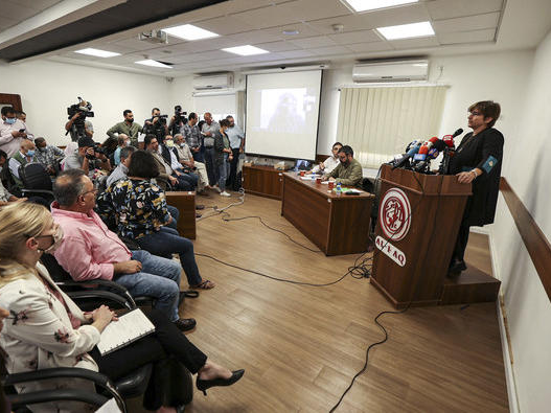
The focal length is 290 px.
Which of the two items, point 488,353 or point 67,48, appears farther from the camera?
point 67,48

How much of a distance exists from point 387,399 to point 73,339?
1653 mm

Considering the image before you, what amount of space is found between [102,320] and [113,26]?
378 centimetres

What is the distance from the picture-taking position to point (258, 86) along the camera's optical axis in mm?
6420

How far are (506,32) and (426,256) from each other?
2925 millimetres

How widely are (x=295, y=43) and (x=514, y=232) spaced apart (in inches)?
140

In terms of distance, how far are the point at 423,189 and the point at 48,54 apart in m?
6.04

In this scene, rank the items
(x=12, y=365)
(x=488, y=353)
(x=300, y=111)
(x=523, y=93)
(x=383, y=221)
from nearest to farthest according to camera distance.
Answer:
(x=12, y=365) < (x=488, y=353) < (x=383, y=221) < (x=523, y=93) < (x=300, y=111)

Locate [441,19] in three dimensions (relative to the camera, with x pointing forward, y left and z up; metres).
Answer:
(3.15, -1.73, 1.97)

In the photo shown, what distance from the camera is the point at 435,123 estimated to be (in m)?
4.86

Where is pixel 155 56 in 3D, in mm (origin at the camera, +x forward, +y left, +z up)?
(5376, 2299, 2844)

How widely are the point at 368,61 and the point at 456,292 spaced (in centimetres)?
414

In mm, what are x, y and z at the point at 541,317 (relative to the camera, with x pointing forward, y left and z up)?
(1659, -1433, -601)

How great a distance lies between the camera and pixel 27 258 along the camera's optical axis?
40.5 inches

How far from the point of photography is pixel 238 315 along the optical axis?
233 cm

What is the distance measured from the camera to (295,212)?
4.38 metres

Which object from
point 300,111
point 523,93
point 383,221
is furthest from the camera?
point 300,111

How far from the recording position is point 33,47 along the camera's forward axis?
450 centimetres

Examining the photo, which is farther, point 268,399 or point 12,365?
point 268,399

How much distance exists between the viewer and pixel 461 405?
1701 mm

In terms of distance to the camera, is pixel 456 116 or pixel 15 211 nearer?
pixel 15 211

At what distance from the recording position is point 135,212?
6.78 ft

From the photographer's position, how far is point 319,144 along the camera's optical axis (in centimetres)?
619
